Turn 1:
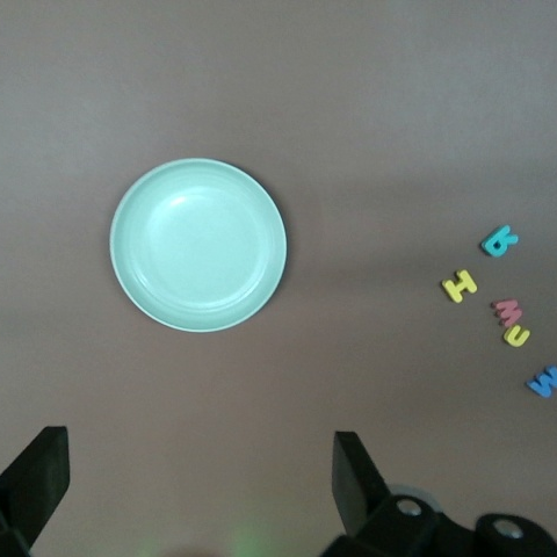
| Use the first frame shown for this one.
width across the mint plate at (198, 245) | 0.200 meters. |
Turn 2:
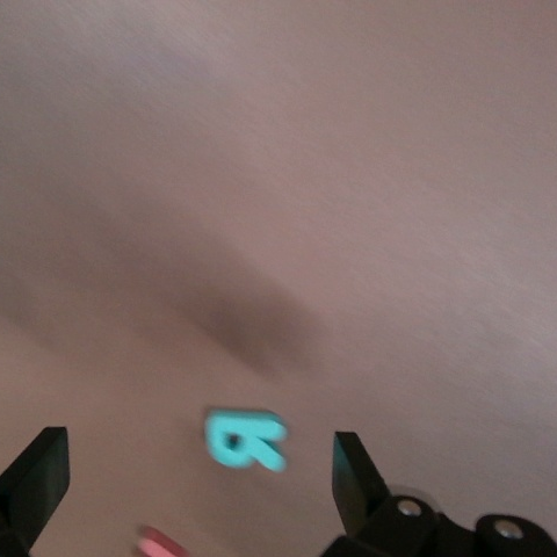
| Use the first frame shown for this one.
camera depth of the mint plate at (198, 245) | 0.531 meters. |
